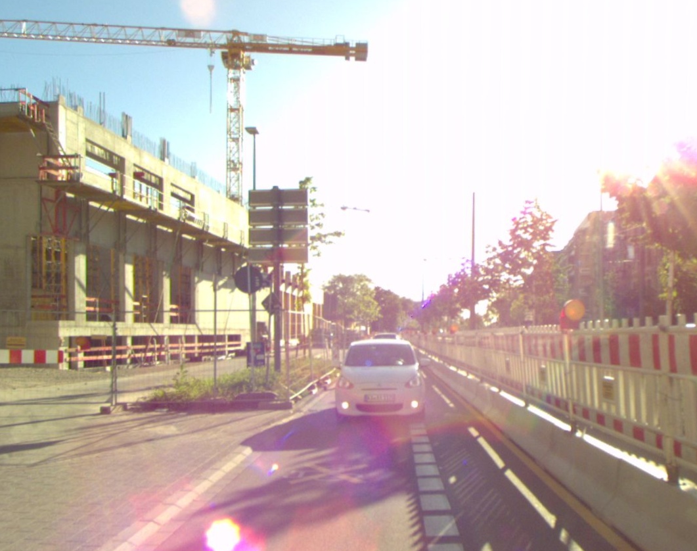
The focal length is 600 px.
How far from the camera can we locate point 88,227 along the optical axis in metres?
27.9

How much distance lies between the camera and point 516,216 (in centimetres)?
2052

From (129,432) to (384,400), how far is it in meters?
4.45

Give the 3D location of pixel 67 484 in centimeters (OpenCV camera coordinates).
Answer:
(-313, 236, 676)

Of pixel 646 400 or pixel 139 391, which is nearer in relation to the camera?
pixel 646 400

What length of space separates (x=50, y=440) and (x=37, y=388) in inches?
424

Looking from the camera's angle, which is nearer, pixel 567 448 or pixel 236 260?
pixel 567 448

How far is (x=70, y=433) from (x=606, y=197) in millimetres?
9990

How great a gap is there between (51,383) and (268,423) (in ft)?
40.2

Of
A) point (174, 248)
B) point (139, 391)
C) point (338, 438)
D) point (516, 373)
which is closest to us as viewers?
point (516, 373)

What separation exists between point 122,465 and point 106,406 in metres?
6.79

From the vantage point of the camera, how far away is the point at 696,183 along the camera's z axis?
1062 centimetres

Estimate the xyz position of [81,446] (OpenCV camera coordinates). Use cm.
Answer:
(-388, 255, 888)

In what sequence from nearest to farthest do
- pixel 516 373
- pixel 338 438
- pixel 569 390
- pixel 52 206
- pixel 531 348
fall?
pixel 569 390 < pixel 531 348 < pixel 516 373 < pixel 338 438 < pixel 52 206

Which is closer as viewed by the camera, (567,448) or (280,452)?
(567,448)

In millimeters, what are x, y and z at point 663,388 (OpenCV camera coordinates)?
(2103, 747, 3771)

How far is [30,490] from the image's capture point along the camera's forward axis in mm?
6491

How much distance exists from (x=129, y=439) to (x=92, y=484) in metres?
2.83

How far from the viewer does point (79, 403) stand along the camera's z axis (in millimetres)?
14420

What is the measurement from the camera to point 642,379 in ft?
13.8

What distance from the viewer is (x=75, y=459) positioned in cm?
819

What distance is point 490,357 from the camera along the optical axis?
10587mm

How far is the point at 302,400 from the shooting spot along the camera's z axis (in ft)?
47.3
